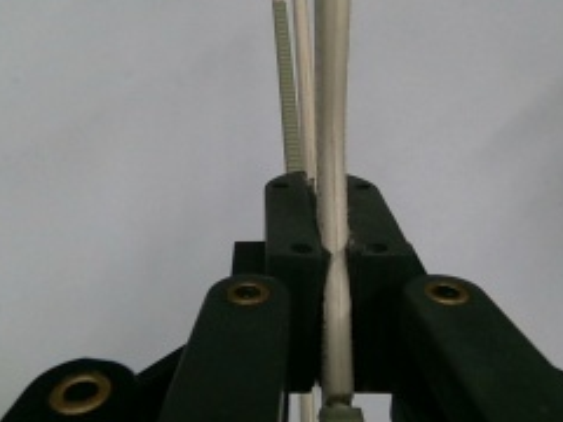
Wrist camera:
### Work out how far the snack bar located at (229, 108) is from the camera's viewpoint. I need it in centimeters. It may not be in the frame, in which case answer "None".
None

